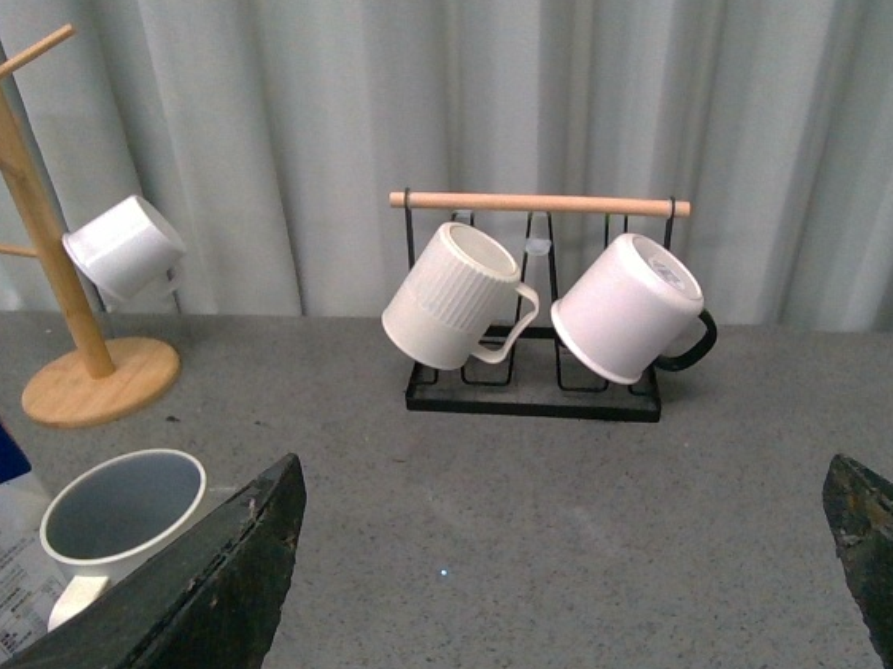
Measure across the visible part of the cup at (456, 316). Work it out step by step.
Real size ≈ 11.4 cm
Edges: (425, 364), (503, 248)
Size in pixels = √((503 − 425)² + (364 − 248)²) = 140 px
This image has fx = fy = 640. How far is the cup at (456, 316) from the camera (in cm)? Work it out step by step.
Distance = focal length × real size / size in pixels = 640 × 11.4 / 140 = 52.1 cm
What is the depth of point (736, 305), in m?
0.703
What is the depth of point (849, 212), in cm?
65.3
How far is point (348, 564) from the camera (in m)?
0.423
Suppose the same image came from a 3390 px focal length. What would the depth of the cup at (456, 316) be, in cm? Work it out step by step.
Distance = focal length × real size / size in pixels = 3390 × 11.4 / 140 = 276.0 cm
